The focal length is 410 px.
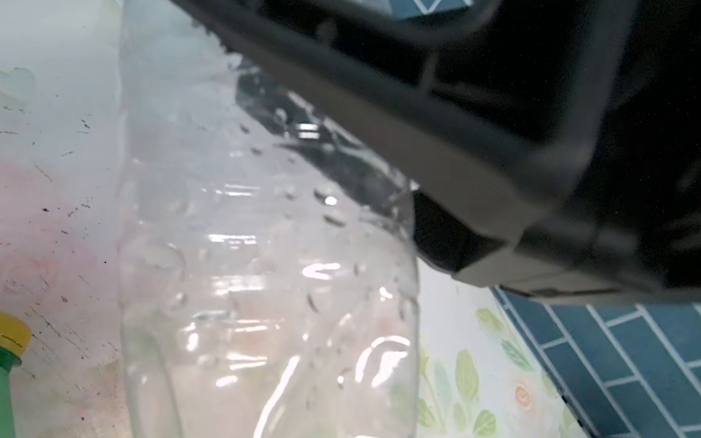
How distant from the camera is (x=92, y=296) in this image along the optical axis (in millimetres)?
253

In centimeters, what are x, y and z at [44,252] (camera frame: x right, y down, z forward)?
(-21.1, 2.0, 25.0)

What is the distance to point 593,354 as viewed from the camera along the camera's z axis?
536 millimetres

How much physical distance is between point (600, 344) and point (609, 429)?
108 millimetres

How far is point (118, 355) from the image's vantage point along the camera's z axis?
0.243m

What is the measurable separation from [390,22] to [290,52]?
0.044 ft

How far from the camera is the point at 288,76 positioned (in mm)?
62

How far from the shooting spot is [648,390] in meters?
0.507

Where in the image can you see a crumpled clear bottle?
(265,300)

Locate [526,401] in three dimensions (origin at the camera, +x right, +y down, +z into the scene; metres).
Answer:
(0.184, 0.185, 0.456)

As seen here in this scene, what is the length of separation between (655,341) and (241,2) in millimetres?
570

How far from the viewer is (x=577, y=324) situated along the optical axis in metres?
0.539

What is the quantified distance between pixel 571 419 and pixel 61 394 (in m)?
0.513

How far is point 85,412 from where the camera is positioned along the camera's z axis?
215 mm

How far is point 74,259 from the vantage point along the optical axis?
259mm
